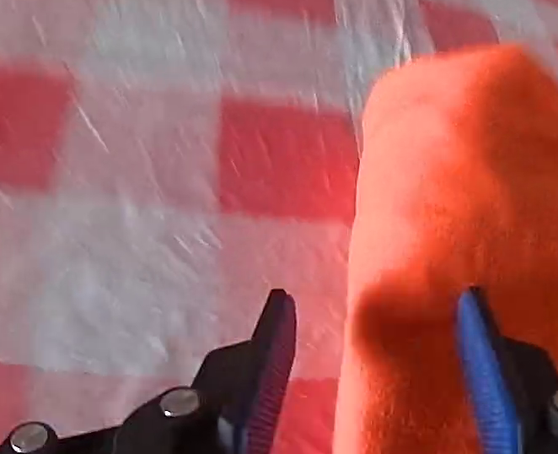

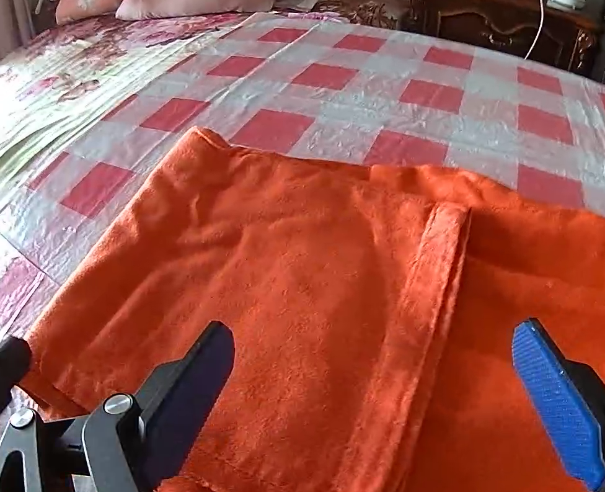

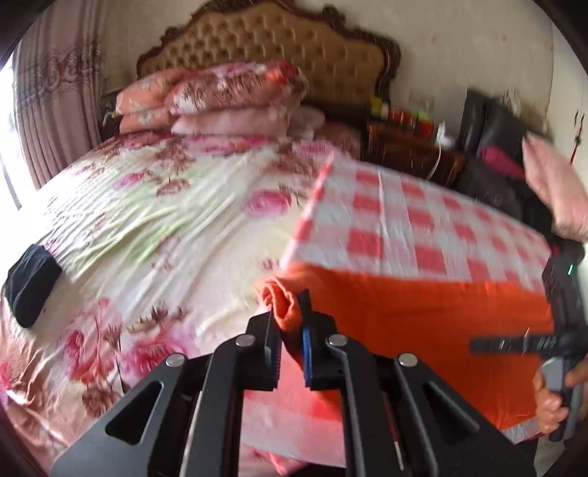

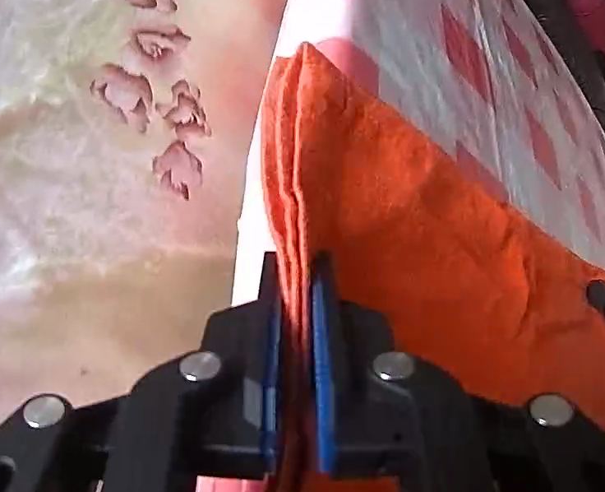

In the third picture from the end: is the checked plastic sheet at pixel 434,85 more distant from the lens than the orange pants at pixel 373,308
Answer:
Yes
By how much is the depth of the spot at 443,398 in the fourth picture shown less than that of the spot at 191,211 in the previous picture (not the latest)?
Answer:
0.482 meters
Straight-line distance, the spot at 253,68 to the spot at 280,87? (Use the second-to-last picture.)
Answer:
0.168 meters
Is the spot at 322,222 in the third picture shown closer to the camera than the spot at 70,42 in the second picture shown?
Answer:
Yes
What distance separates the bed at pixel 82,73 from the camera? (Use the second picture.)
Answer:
0.834 meters
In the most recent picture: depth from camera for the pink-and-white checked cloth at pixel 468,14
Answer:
0.316 meters
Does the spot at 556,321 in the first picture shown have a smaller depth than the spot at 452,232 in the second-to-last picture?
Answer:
Yes
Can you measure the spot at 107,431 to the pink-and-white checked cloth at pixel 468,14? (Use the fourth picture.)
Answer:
0.340 meters
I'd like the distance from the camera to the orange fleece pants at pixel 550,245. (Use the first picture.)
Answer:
0.161 meters
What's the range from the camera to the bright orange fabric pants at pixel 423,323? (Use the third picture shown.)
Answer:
0.214 meters
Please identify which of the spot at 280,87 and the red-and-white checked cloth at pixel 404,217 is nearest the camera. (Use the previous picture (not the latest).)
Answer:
The red-and-white checked cloth at pixel 404,217
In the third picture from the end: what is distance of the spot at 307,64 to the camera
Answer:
0.396 meters
